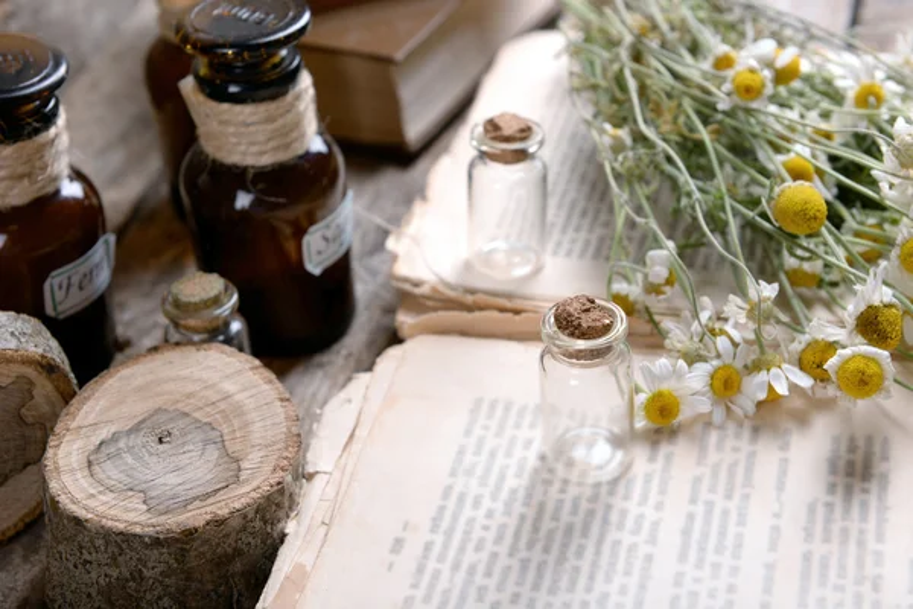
the glass bottle body at (276,242) breadth = 39 mm
gripper opening for the small glass vial at (586,390) = 21 mm
the cork at (583,318) real width = 13 mm
physical length of the small glass vial at (586,390) = 44 mm
bigger of the twine wrapped around bottle neck at (254,125) and the glass bottle body at (276,242) = The glass bottle body
